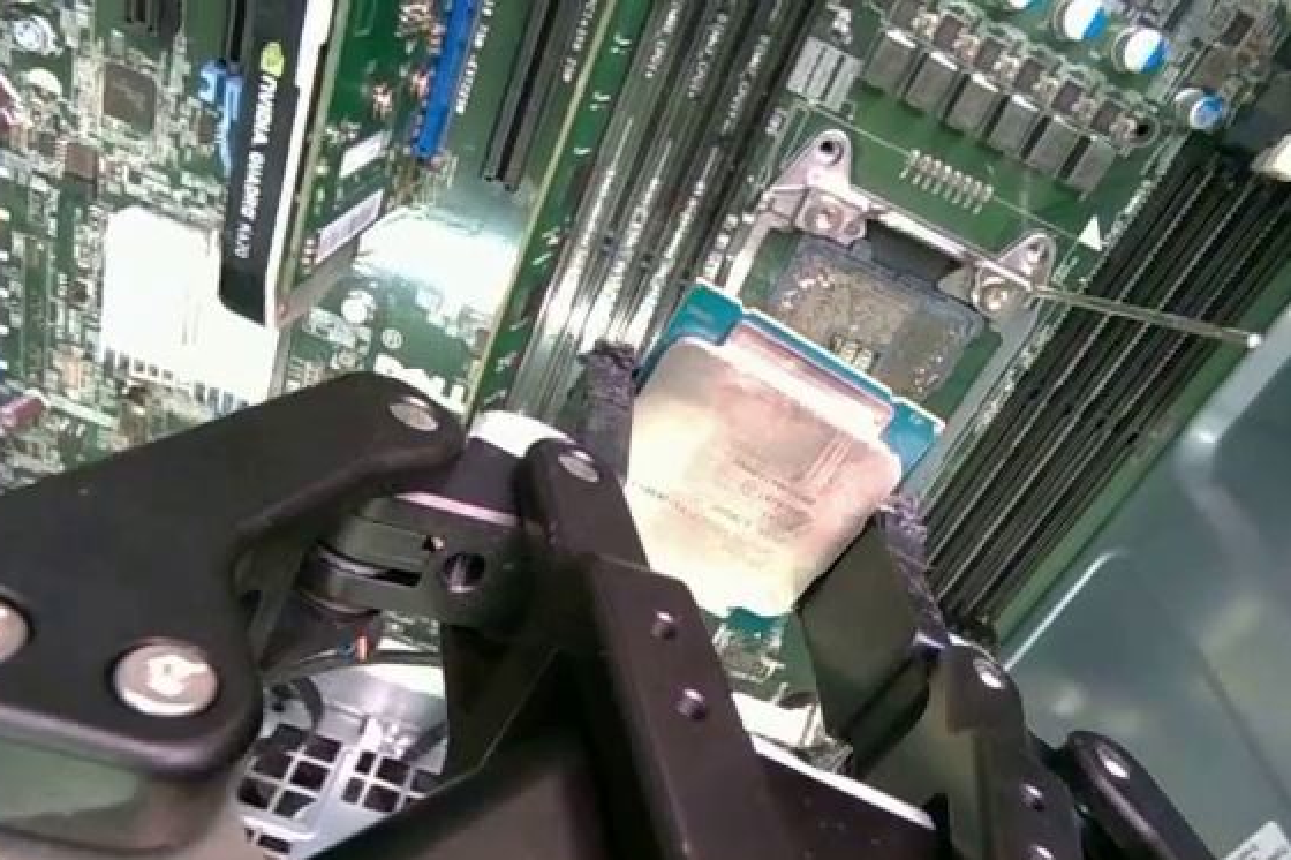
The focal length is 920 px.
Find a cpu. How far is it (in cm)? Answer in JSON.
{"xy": [738, 524], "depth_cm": 14.9}
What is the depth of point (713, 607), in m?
0.156
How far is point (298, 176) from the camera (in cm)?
15.2
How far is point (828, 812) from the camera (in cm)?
8.7
